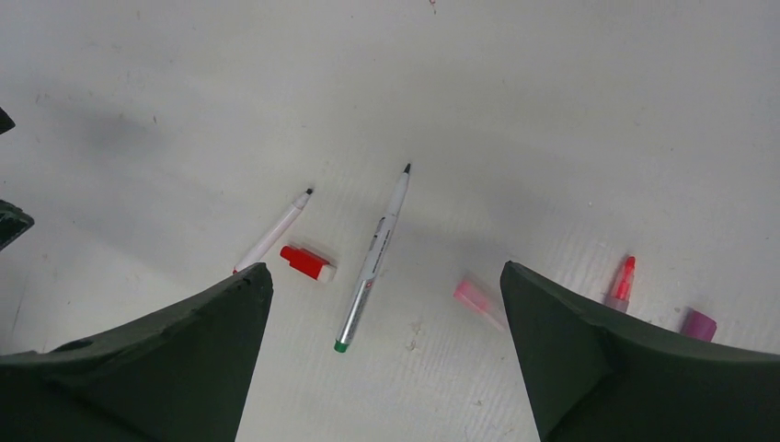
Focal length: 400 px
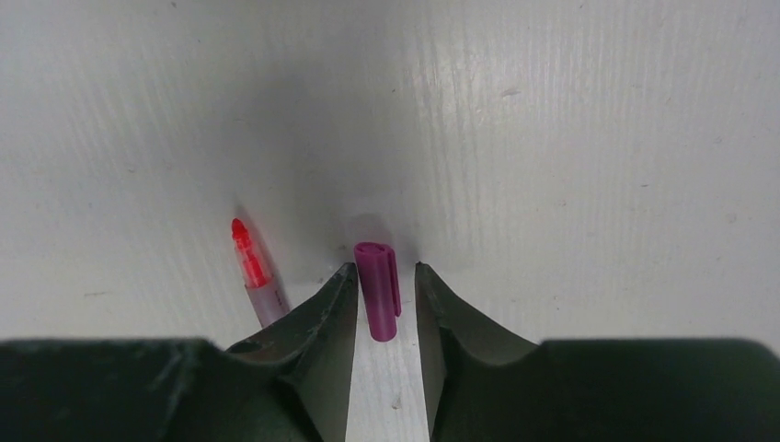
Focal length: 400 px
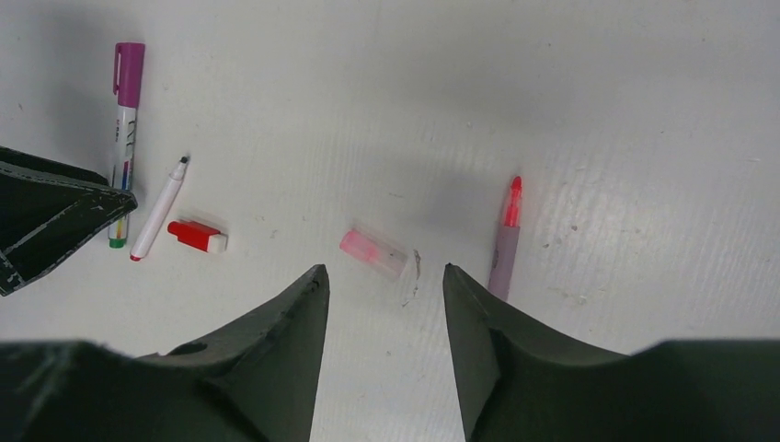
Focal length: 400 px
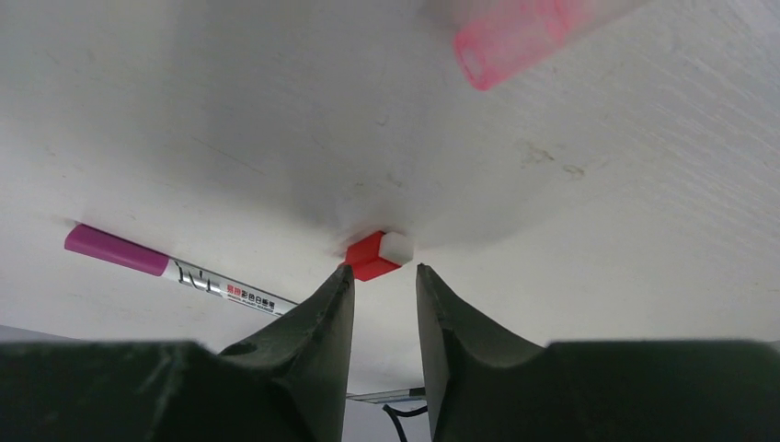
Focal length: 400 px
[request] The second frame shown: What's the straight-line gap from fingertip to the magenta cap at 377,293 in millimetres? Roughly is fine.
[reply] 9
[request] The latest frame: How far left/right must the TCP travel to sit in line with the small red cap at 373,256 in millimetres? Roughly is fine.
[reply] left by 5
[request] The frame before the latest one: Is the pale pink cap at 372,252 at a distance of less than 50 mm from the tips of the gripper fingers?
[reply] No
